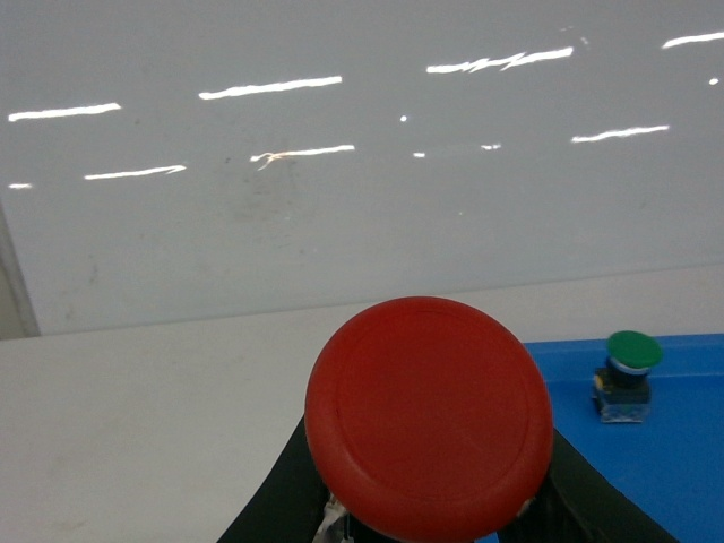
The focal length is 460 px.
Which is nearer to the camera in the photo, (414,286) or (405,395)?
(405,395)

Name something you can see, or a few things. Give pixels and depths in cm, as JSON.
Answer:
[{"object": "round red-capped push button", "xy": [430, 422], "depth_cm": 6.4}]

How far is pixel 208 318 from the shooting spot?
579 millimetres

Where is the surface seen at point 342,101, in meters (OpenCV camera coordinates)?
(-0.035, -0.203, 0.509)

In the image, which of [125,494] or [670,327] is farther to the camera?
[670,327]

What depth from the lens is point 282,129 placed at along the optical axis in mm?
515

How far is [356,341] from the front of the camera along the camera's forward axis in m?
0.070

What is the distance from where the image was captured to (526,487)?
2.44 inches

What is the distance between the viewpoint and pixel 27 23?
47.1 centimetres

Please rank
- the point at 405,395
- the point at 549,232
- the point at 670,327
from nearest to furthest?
the point at 405,395 → the point at 670,327 → the point at 549,232

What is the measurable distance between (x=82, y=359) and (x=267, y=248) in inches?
9.89

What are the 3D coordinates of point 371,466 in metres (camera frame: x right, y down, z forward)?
(0.000, 0.024, 0.060)

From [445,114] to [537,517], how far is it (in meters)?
0.504

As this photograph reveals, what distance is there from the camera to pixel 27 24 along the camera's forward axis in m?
0.472

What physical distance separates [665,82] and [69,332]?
0.777 metres

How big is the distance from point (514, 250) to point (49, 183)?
55.2 centimetres

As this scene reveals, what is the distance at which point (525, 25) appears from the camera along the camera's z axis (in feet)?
1.611

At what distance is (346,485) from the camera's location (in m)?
0.061
